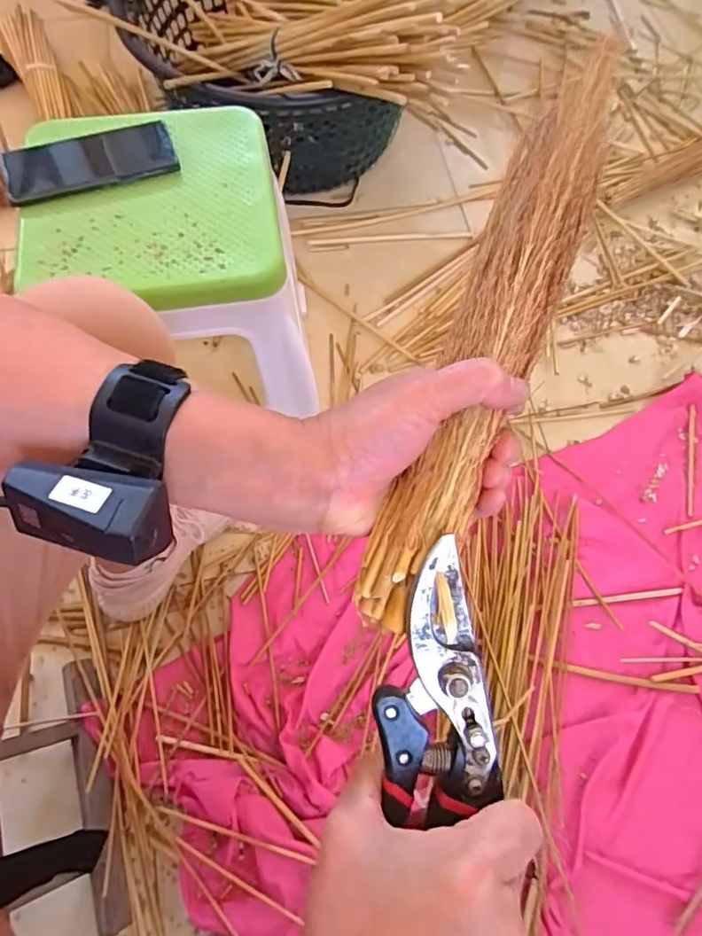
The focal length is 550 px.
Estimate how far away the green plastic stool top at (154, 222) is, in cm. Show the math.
Edge pixels: (21, 209), (278, 209)
Physical size ~ 25.4 cm
Size in the image = 278 - 21 = 257 px
Depth = focal length * physical size / size in the image = 550 * 25.4 / 257 = 54.4 cm
